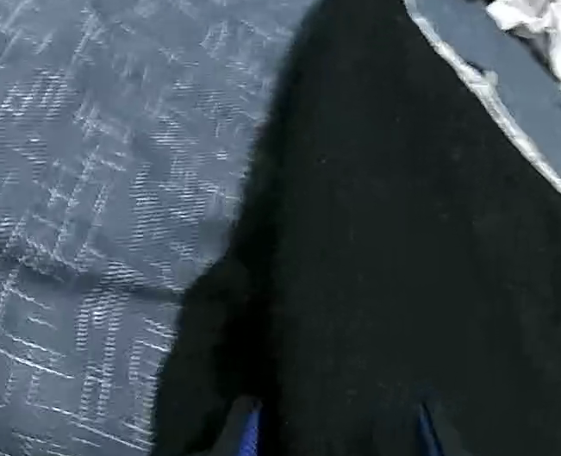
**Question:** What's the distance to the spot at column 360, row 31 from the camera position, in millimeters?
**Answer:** Seen from the camera, the spot at column 360, row 31 lies at a depth of 234mm.

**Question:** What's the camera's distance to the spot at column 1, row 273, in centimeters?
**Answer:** Relative to the camera, the spot at column 1, row 273 sits at a depth of 12.0cm.

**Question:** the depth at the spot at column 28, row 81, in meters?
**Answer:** Seen from the camera, the spot at column 28, row 81 lies at a depth of 0.145m.

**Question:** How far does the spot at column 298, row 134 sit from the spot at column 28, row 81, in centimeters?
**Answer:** The spot at column 28, row 81 and the spot at column 298, row 134 sit about 9.8cm from each other.

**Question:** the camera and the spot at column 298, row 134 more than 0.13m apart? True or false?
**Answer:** true

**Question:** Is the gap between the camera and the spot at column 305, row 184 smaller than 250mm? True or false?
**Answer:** true

